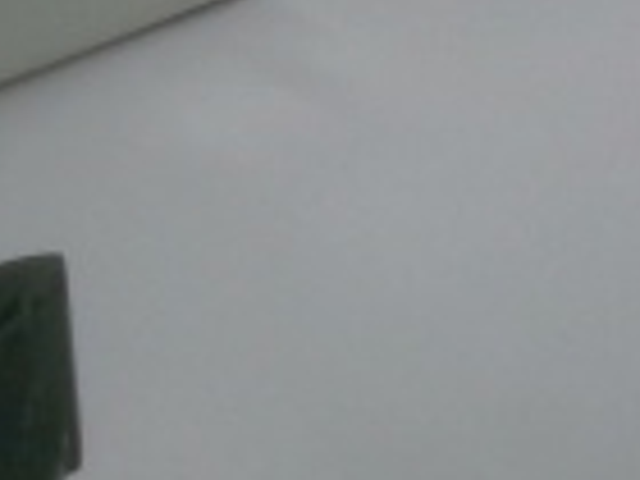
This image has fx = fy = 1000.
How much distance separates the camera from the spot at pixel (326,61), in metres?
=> 0.395 m
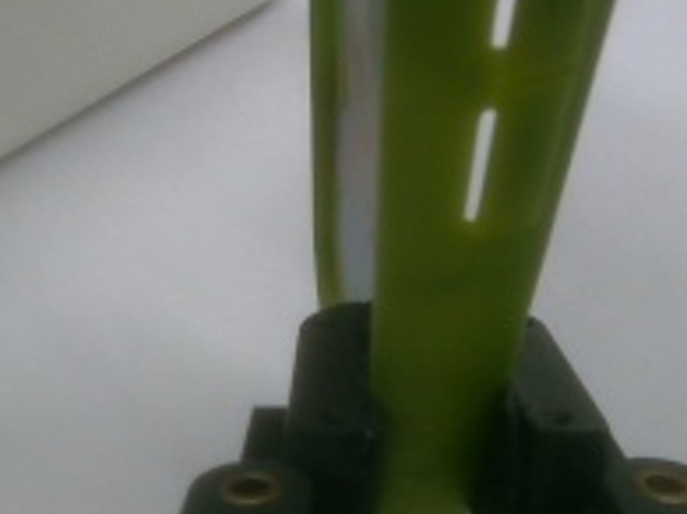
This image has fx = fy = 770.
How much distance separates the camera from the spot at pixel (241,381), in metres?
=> 0.219 m
